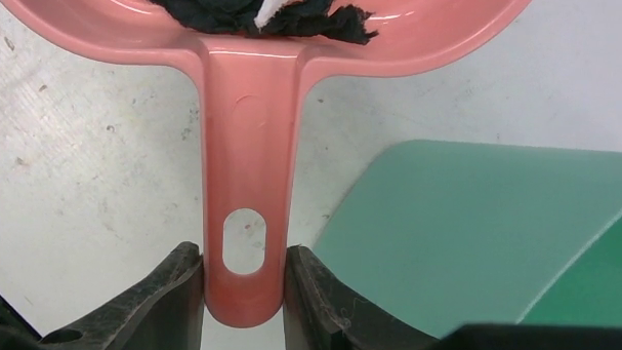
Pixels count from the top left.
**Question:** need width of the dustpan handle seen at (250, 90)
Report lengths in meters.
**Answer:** 0.024 meters

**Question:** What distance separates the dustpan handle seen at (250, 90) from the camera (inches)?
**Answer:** 4.5 inches

